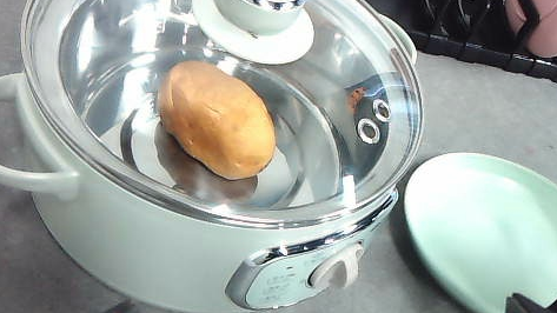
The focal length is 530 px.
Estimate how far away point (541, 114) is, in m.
0.67
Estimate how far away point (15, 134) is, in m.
0.41
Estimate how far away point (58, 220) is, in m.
0.32
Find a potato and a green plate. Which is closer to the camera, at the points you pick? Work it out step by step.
Potato: at (212, 112), depth ≈ 35.3 cm
Green plate: at (495, 225), depth ≈ 52.9 cm
Depths: 35.3 < 52.9
Closer to the camera: potato
